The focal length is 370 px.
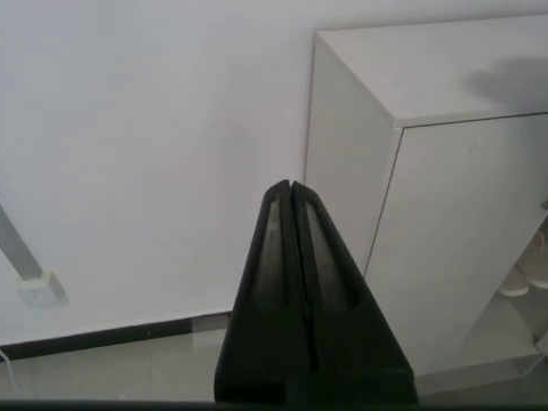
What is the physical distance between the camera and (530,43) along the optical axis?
0.503 m

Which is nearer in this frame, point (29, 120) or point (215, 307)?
point (29, 120)

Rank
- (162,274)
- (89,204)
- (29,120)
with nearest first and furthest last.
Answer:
(29,120)
(89,204)
(162,274)

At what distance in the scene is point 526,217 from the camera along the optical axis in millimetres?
495

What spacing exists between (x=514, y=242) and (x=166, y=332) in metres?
0.839

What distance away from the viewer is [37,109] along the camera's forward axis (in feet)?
1.829

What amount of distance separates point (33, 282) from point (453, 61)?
856 millimetres

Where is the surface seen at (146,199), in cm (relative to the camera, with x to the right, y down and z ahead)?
(-24.5, -1.2, 70.9)

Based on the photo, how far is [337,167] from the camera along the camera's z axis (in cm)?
53.6

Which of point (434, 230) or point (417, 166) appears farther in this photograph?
point (434, 230)

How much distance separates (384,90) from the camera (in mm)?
396

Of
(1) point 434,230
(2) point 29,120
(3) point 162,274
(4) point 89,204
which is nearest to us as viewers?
(1) point 434,230

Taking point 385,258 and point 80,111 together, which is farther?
point 80,111

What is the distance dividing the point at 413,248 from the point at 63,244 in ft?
2.168

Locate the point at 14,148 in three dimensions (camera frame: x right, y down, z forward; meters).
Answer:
(-0.423, -0.092, 0.591)

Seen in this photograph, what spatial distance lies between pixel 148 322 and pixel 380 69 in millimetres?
836

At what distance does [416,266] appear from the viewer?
508 millimetres

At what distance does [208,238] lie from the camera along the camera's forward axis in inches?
31.97

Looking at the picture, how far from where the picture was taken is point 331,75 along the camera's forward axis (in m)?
0.515

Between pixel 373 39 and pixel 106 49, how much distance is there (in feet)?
1.237

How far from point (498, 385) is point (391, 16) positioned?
3.038 feet

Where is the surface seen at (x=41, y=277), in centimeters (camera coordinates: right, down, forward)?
(-49.5, 15.5, 77.2)

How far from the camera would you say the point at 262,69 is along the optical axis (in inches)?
23.28
